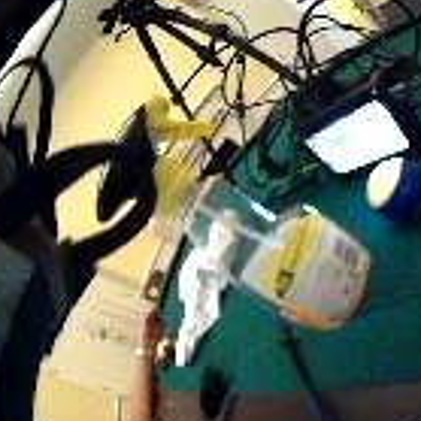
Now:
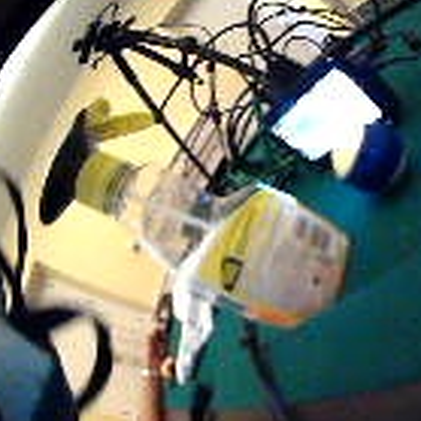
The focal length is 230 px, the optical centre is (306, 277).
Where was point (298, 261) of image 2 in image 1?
[334, 275]
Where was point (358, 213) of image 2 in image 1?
[382, 236]
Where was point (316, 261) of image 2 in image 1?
[348, 276]
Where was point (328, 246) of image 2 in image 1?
[357, 263]
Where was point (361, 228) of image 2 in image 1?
[384, 250]
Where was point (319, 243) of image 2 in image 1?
[350, 260]
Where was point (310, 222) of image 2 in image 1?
[345, 243]
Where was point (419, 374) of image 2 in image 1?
out of view
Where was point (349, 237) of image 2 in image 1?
[372, 255]
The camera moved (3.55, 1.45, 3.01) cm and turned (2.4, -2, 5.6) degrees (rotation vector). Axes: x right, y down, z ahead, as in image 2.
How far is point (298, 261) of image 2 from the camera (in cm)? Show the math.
In image 1: (334, 275)
Lens distortion: small
Corrected for the turn = (334, 275) rotated by (-2.4, 2, -5.6) degrees = (342, 282)
Shift in x = 342 - 298 = 44 px
Pixels from centre = 342 - 306 = 36 px
Depth = (focal length × move right - pixels from centre × move ahead) / shift = (230 × 3.55 - 36 × 3.01) / 44 = (816.5 - 108.36) / 44 = 708.14 / 44 = 16.1 cm
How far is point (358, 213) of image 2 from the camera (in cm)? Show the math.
In image 1: (382, 236)
Lens distortion: small
Corrected for the turn = (382, 236) rotated by (-2.4, 2, -5.6) degrees = (386, 238)
Shift in x = 386 - 358 = 28 px
Pixels from centre = 386 - 306 = 80 px
Depth = (focal length × move right - pixels from centre × move ahead) / shift = (230 × 3.55 - 80 × 3.01) / 28 = (816.5 - 240.8) / 28 = 575.7 / 28 = 20.6 cm
